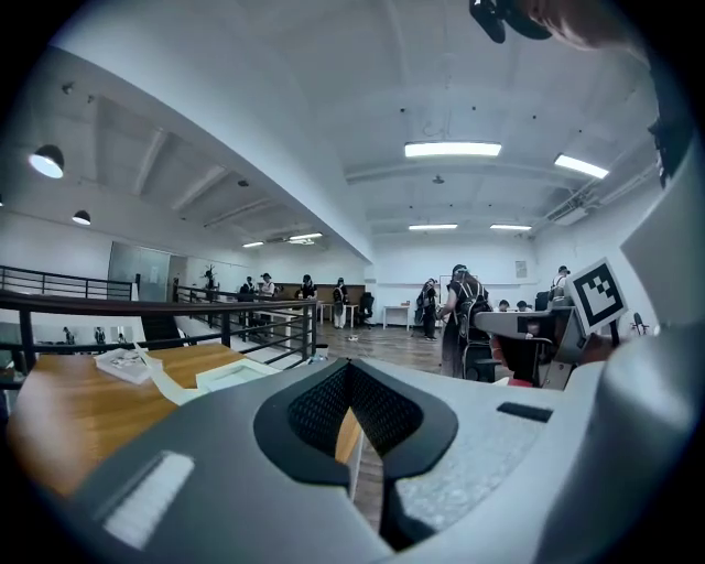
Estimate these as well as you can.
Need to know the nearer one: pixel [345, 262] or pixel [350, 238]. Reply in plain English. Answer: Between pixel [345, 262] and pixel [350, 238], the one that comes first in depth is pixel [350, 238].
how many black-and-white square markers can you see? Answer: Just one
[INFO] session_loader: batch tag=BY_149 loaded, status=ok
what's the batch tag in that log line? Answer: The batch tag is BY_149.
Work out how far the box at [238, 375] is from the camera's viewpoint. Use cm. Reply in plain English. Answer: From the viewpoint of this photo, the box at [238, 375] is 52 cm away.
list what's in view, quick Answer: A gripper with black jaws, a wooden table with white items on it, dark railings, several people, white tables, ceiling lights and a black-and-white square marker.
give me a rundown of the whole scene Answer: It's a wide fisheye view of a large white room with a sloped beam and lights on the ceiling. Several people are standing around in the background, some near white tables. A gripper fills the foreground, with a wooden table and dark railings on the left.
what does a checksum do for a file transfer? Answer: It lets you check whether the data was changed or corrupted on the way.
